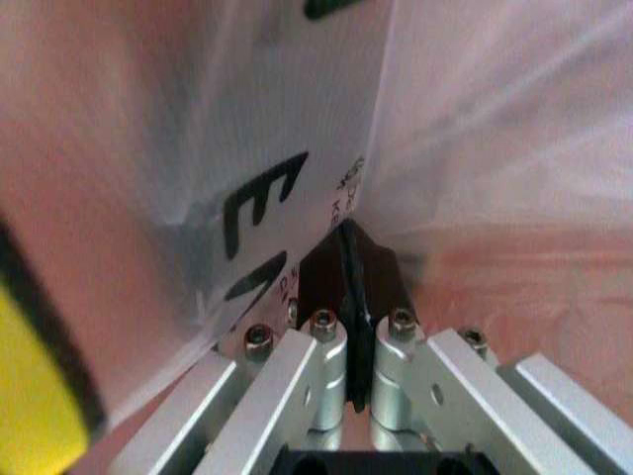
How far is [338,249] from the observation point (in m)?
0.120
